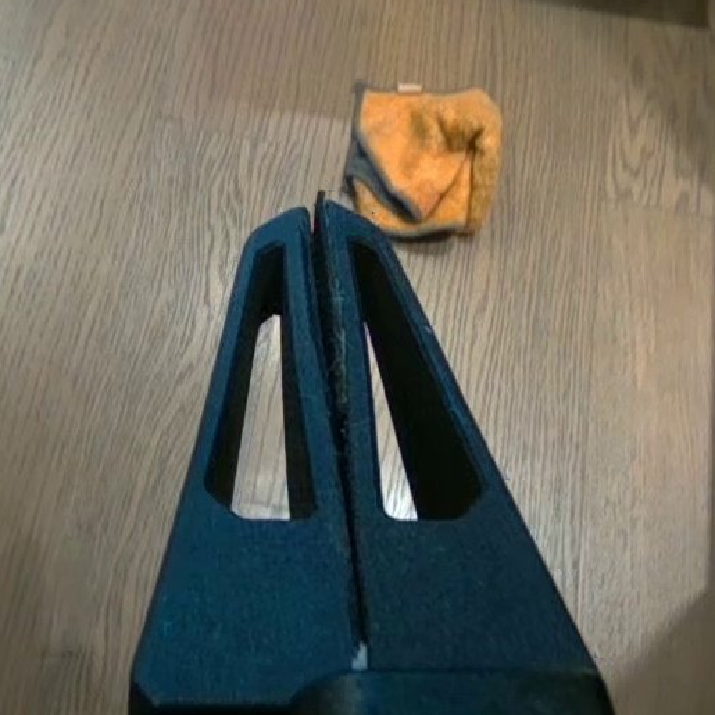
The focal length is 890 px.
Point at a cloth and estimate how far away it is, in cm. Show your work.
Location: (426, 146)
Endpoints: (349, 161), (500, 161)
Size in the image = 500 - 349 = 151 px
True size ~ 12.3 cm
Distance from the camera = focal length * true size / size in the image = 890 * 12.3 / 151 = 72.5 cm
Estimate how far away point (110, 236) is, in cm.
72.2
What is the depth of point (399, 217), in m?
0.714
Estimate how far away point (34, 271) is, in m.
0.712
